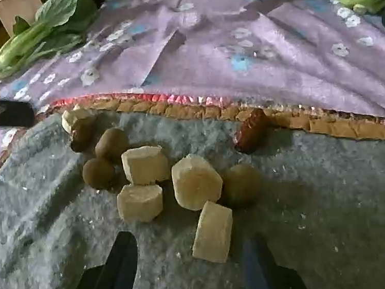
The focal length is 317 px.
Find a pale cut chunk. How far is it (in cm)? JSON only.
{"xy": [213, 232], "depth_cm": 14.9}
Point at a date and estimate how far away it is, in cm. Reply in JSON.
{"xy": [252, 124], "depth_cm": 20.3}
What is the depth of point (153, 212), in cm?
18.0
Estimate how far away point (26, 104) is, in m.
0.188
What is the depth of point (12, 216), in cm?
22.0
